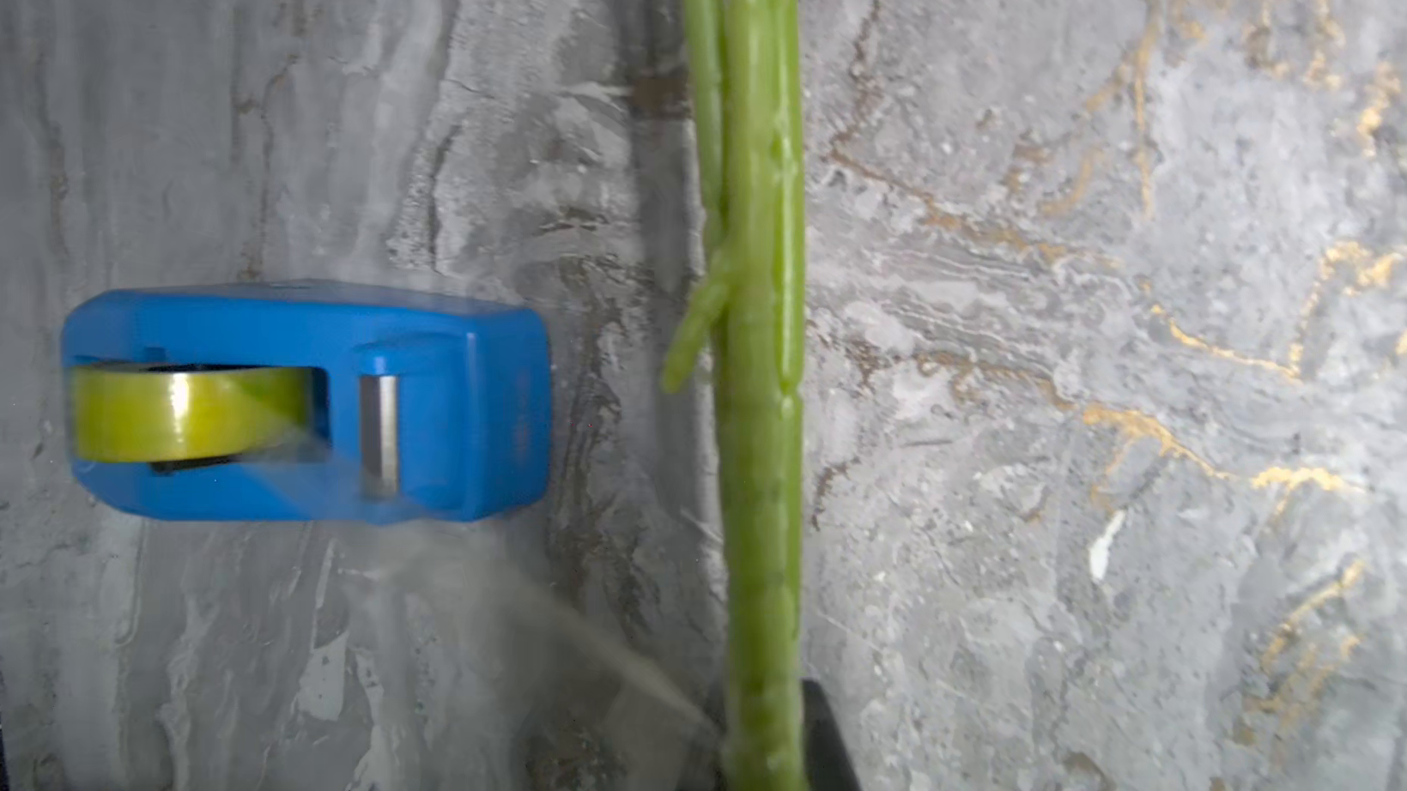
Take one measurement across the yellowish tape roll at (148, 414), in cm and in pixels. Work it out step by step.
Actual span ~ 1.7 cm
Opposite edges: (191, 370), (191, 459)
Apparent span = 459 - 370 = 89 px
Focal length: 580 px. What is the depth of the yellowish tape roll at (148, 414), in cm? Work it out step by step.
Depth = focal length * actual span / apparent span = 580 * 1.7 / 89 = 11.1 cm
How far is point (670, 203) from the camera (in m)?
0.14
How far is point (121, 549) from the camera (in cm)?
22.6
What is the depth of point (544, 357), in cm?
15.0
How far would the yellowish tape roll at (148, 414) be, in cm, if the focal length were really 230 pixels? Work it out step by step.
Depth = focal length * actual span / apparent span = 230 * 1.7 / 89 = 4.4 cm
